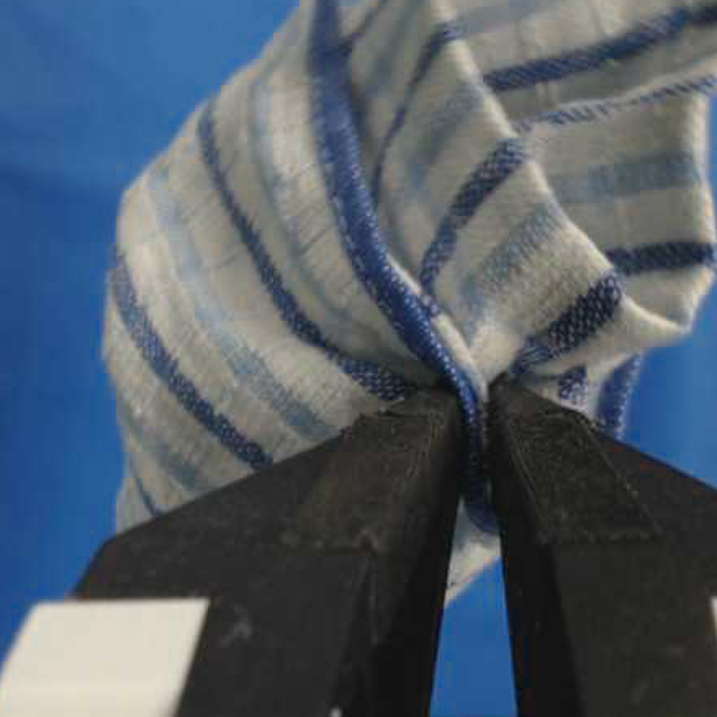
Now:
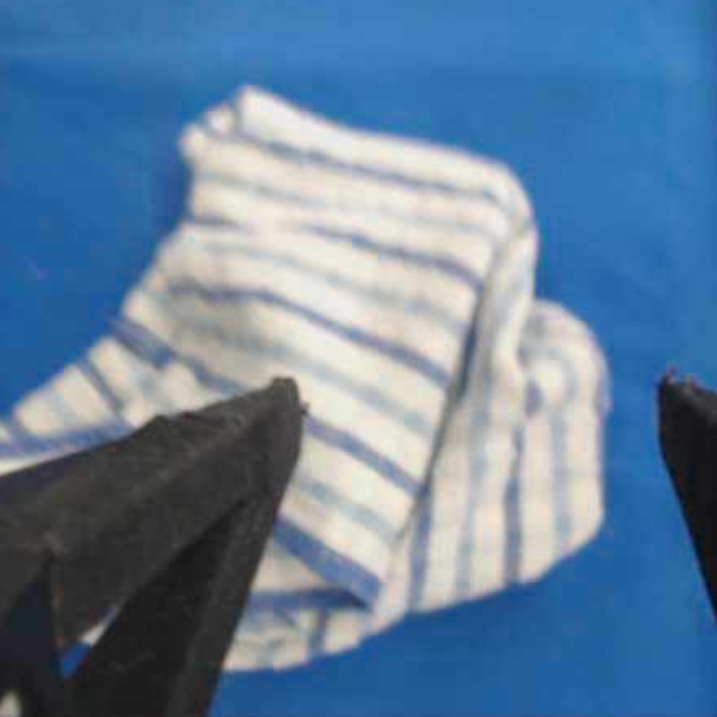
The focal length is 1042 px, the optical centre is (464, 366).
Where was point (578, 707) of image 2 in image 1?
out of view
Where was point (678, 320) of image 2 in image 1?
hidden
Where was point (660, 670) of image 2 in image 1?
out of view
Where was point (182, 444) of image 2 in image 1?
on the gripper
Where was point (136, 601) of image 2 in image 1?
on the gripper
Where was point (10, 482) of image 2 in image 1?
on the gripper
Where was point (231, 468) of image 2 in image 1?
on the gripper
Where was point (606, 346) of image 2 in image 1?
hidden
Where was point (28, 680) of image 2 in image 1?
on the gripper
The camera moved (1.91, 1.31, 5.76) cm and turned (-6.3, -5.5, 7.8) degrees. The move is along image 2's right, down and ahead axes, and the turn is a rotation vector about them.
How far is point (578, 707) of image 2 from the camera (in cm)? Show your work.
Match in image 1: out of view, so can't triangulate
Estimated depth: about 29.1 cm
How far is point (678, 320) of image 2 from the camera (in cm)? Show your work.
Match in image 1: hidden, so can't triangulate
Estimated depth: about 32.4 cm
